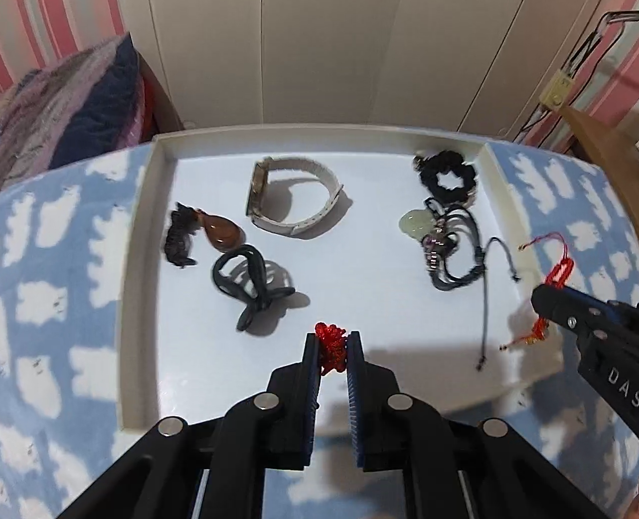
is the spot at pixel [231, 316] more distant from the lens than the spot at pixel [519, 202]
Return a boolean.
Answer:
false
Work out whether the spot at pixel [548, 287] or the spot at pixel [389, 100] is the more distant one.
Answer:
the spot at pixel [389, 100]
Say whether the spot at pixel [200, 15] sits closer to the lens than the spot at pixel [573, 343] does. Return a boolean.
Answer:
false
Find the distance between the spot at pixel [245, 109] and the camera. (Unit: cm)
Answer:
97.2 centimeters
Say how far the spot at pixel [389, 100] is from the spot at pixel [519, 202]. (Unit: cm)
Answer:
89.5 centimeters
Now find how far the spot at pixel [200, 15] is from the spot at pixel [573, 343]. (Unit: cm)
Answer:
104.7 centimeters
